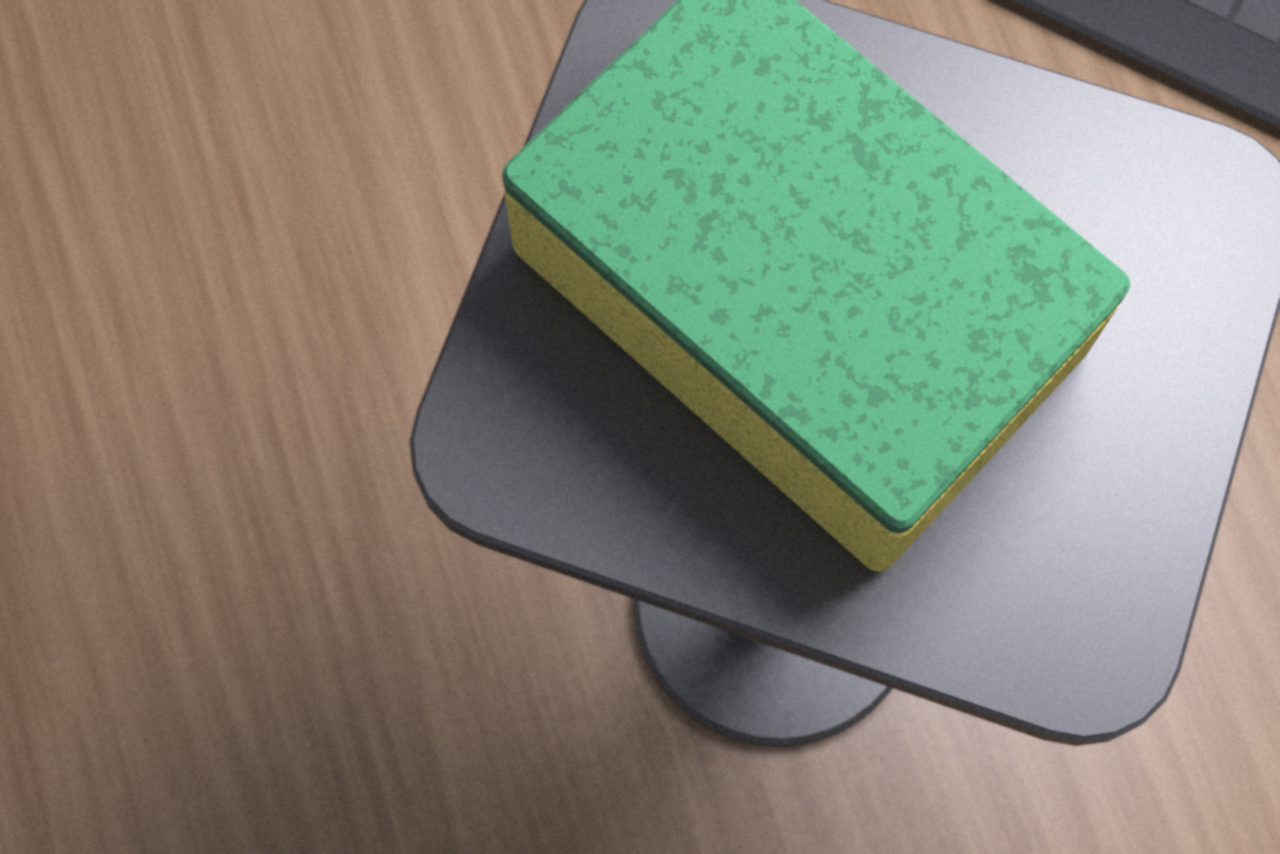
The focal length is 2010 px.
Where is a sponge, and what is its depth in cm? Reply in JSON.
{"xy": [809, 262], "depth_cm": 35.9}
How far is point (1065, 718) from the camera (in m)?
0.372
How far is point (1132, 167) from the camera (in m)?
0.404
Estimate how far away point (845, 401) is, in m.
0.351
